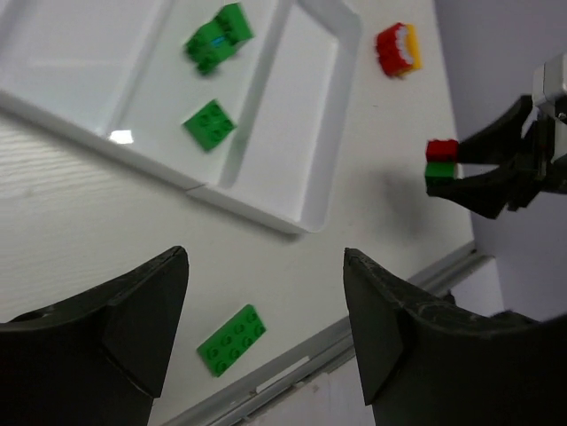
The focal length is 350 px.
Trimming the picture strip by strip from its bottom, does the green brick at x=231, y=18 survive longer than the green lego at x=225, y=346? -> yes
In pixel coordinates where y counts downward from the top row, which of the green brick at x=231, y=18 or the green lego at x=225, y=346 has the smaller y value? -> the green brick
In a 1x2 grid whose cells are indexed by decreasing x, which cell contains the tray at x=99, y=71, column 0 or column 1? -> column 1
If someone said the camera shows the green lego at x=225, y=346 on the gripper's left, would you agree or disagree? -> agree
